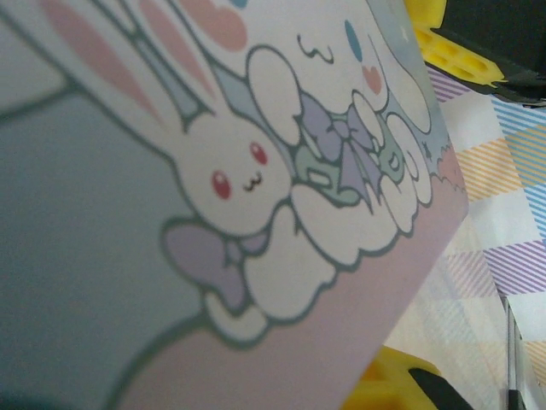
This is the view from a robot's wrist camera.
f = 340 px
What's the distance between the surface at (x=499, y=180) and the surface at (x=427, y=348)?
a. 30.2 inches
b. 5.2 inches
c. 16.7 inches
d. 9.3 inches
c
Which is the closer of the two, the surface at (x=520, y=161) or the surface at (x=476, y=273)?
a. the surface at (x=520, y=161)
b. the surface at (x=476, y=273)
b
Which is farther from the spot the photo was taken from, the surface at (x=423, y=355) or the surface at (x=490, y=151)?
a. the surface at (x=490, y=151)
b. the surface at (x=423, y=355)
a
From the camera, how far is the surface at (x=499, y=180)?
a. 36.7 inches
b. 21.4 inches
b
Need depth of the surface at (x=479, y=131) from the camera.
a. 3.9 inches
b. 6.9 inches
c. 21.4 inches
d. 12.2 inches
c
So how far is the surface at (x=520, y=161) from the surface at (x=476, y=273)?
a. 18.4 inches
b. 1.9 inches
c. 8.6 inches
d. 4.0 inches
c
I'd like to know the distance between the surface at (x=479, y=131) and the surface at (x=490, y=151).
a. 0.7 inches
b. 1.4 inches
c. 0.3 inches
b
